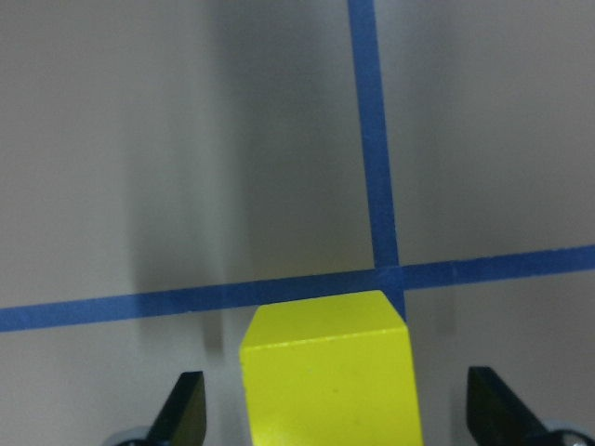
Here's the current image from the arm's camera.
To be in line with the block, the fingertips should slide 4 mm left.
